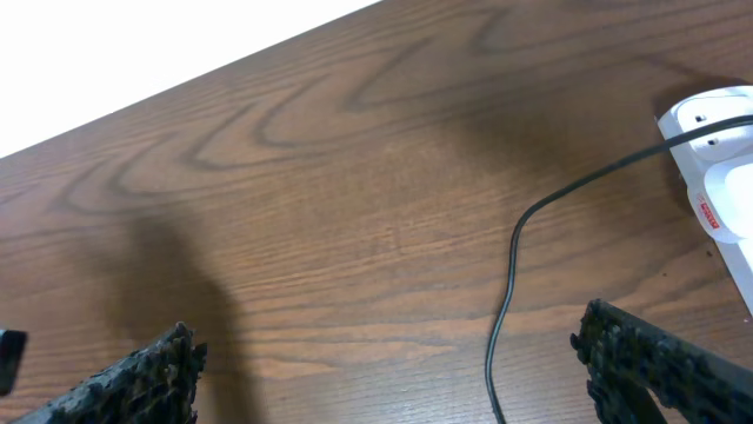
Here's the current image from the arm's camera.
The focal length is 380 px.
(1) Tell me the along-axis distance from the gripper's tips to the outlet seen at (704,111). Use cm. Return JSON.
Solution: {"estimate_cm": 20.2}
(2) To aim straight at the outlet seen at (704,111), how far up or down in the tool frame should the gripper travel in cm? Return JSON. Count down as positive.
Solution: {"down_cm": -2.4}
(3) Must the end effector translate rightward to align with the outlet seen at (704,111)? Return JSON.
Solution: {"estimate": true}
